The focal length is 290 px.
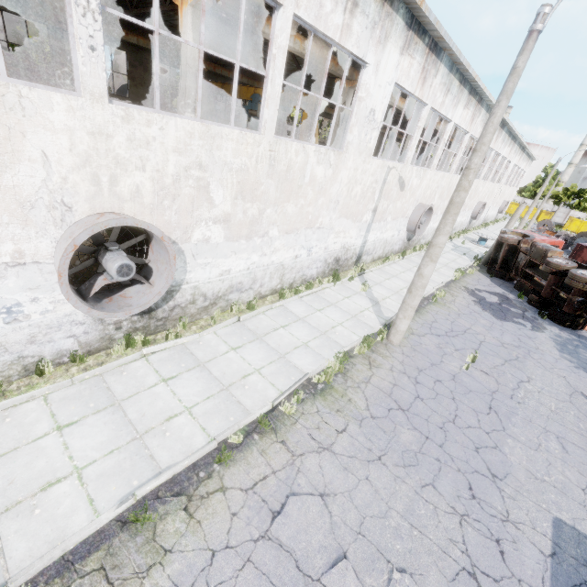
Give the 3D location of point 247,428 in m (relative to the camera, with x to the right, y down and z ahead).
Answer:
(-0.98, 2.87, 6.23)

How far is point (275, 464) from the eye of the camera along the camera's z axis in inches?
224

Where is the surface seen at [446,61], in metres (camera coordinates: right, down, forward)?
(6.76, -10.25, 12.98)

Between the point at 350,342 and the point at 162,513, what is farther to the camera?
the point at 350,342

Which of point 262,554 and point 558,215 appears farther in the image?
point 558,215

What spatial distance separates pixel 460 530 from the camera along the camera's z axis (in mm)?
5328

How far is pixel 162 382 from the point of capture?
6.83m

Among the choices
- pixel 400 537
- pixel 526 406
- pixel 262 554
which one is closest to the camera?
pixel 262 554

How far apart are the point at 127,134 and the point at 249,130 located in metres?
3.09

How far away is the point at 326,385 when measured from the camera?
307 inches

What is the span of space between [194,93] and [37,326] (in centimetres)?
758

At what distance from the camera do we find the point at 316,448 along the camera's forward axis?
6172 millimetres

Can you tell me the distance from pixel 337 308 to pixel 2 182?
31.8ft

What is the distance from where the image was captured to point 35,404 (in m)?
5.74

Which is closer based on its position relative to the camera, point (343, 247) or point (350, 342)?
point (350, 342)

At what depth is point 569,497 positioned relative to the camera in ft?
20.9

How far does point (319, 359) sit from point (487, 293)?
13.2 m

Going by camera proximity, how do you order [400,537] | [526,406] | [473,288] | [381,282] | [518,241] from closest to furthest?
[400,537], [526,406], [381,282], [473,288], [518,241]

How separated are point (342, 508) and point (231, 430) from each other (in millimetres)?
2496

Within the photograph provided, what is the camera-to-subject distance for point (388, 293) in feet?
45.7

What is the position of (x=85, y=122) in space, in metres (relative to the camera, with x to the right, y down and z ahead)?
(-3.57, -2.94, 5.04)

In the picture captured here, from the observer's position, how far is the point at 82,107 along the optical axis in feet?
16.1

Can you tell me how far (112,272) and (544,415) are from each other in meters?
12.0
